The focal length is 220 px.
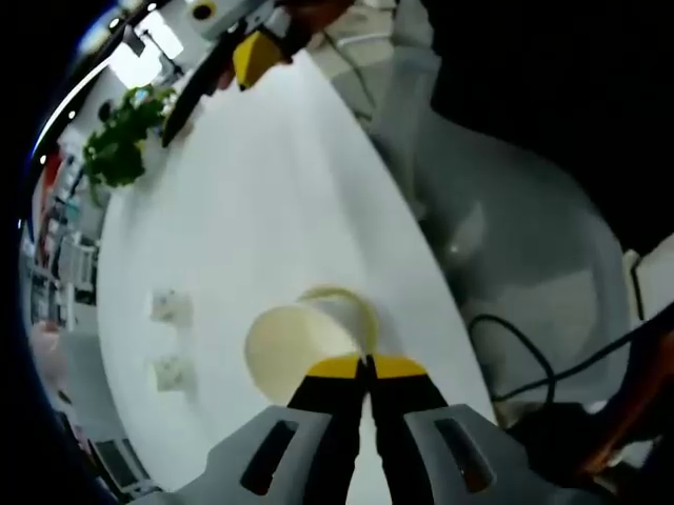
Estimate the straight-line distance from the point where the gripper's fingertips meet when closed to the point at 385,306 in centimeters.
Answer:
13.2

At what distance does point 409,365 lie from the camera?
9.2 centimetres

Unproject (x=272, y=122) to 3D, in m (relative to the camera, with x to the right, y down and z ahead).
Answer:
(-0.180, -0.275, 0.364)

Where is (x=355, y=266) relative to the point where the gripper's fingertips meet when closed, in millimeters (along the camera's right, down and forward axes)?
(-5, -42, 145)

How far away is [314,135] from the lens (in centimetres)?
33.3

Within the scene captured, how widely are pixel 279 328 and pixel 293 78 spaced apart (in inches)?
23.10

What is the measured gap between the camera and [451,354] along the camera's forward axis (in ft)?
0.75

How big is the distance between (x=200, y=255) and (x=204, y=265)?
0.99 inches

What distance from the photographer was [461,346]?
22.8 centimetres

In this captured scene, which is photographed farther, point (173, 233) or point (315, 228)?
point (173, 233)

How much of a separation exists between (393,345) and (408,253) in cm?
11.0

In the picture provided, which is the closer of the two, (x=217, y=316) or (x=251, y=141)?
(x=217, y=316)

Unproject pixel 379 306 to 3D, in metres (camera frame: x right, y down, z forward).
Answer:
(0.021, 0.054, 0.254)

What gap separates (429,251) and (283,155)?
27.8cm

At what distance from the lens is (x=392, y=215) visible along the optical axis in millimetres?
278

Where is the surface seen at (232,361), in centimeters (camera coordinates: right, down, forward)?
(-18.9, 14.9, 26.3)

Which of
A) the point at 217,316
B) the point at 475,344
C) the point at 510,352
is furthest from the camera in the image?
the point at 217,316

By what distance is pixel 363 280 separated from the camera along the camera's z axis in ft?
0.87

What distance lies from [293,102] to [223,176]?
21.0 centimetres

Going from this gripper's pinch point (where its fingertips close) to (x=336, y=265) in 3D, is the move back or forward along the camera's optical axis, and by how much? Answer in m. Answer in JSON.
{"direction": "forward", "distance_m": 0.149}

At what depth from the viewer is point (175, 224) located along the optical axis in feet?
1.14

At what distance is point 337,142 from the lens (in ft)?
1.05

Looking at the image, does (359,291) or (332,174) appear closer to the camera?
(359,291)

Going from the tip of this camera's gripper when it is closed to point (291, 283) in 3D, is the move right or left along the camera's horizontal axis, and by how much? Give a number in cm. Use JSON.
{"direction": "left", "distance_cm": 8.8}

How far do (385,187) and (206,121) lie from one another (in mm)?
580

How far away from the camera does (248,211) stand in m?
0.32

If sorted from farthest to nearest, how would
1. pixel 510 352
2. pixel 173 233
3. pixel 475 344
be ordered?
pixel 173 233 → pixel 475 344 → pixel 510 352
